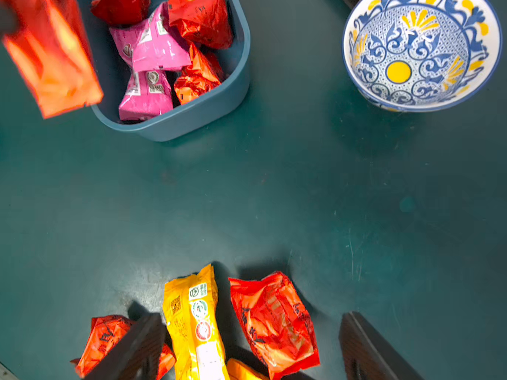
Compute the distance along the gripper's forward axis from the finger tips to the red sachet near (272, 313). [millimetres]
Answer:
94 millimetres
Estimate the gripper-frame move that brings the fingertips to the orange-red sachet near (47, 48). [millimetres]
Answer:
145 millimetres left; 94 millimetres up; 143 millimetres forward
Left of the end effector or right of it, where's the red sachet near (272, 313)?
Answer:
right
